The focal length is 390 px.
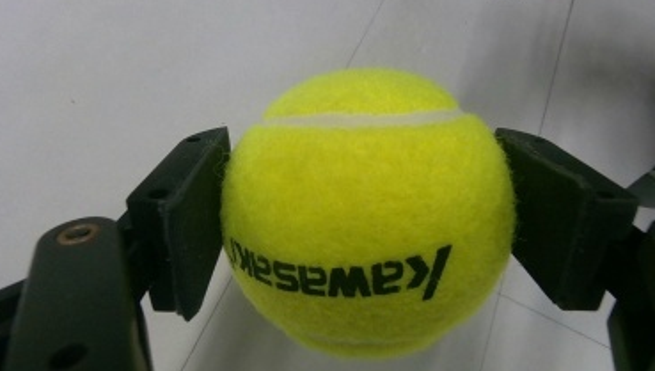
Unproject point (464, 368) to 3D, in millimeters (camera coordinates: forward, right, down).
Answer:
(133, 48, 64)

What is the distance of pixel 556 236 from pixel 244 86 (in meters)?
0.12

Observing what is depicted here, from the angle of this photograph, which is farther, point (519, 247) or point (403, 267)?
point (519, 247)

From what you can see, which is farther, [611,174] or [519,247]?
[611,174]

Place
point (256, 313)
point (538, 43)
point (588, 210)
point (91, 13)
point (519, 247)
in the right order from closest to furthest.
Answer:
point (588, 210), point (519, 247), point (256, 313), point (91, 13), point (538, 43)

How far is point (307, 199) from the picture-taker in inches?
2.82

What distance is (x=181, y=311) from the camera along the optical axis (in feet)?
0.26

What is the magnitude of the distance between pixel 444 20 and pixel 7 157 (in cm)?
19.3

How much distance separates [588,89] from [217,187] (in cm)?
19.4

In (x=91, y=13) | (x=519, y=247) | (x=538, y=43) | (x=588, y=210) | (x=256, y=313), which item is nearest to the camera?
(x=588, y=210)

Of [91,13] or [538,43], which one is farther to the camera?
[538,43]

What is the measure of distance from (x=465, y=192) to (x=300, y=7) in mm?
140

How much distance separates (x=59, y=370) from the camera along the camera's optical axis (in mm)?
48

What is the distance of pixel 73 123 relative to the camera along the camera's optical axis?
139 millimetres

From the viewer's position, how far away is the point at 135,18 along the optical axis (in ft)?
0.53

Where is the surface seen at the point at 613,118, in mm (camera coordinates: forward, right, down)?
(188, 143, -34)

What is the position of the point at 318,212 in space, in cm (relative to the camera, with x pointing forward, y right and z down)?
(7.1, -0.2, 0.5)

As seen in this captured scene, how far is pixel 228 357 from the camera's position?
0.12 meters

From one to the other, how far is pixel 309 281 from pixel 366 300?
1.2 centimetres

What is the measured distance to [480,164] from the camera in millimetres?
78

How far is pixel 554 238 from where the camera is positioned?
8.0 cm

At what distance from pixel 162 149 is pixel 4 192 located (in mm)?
50

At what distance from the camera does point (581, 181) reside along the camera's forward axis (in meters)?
0.07
